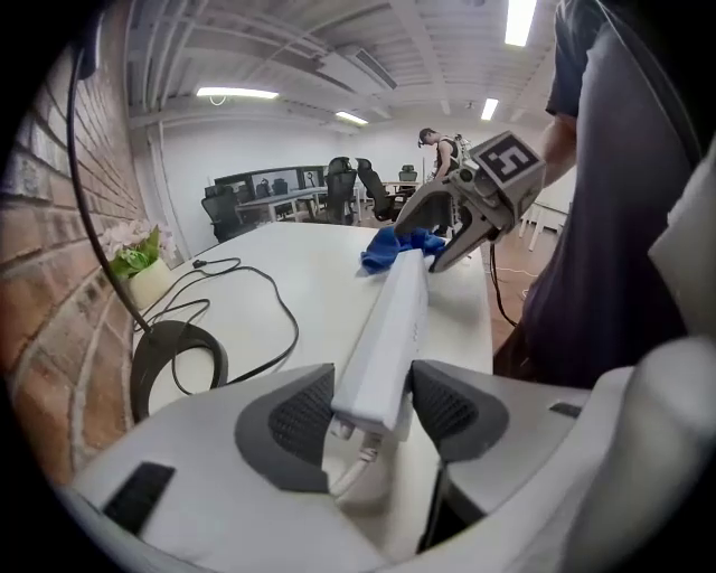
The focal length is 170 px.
Depth-wise, of the spot at <399, 381> and the spot at <298, 181>, the nearer is the spot at <399, 381>.
Depth-wise, of the spot at <411, 159> and the spot at <427, 412>, the nearer is the spot at <427, 412>.
Depth-wise, of the spot at <512, 187> and the spot at <498, 223>, the nearer is the spot at <512, 187>.
Measured point to point, the spot at <364, 124> and the spot at <427, 412> are 246.1 in apart.
The picture puts the spot at <364, 124> at a depth of 160.2 in.
As the crow flies, the spot at <298, 181> to the spot at <512, 187> is 190.1 in.
The spot at <399, 381> and the spot at <411, 159> sit about 205.3 in from each other.
